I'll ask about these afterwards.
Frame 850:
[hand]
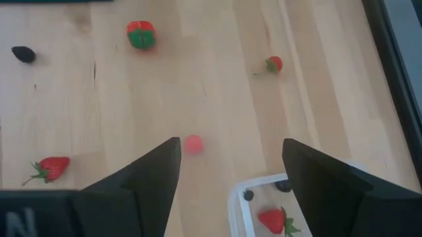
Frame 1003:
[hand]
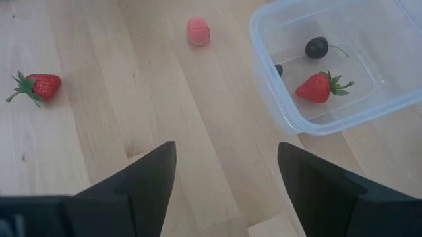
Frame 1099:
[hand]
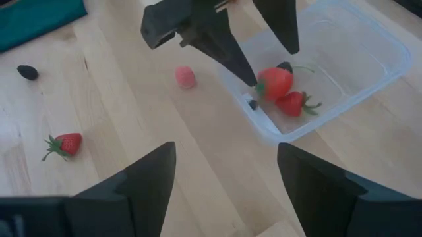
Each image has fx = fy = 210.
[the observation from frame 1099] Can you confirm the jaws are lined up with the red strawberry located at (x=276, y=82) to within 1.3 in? no
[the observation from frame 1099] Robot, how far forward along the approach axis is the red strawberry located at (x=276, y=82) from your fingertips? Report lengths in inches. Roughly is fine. 7 in
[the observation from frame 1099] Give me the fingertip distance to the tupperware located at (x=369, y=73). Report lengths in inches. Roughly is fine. 10 in
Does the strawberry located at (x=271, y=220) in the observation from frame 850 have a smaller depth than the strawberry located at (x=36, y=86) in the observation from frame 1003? no
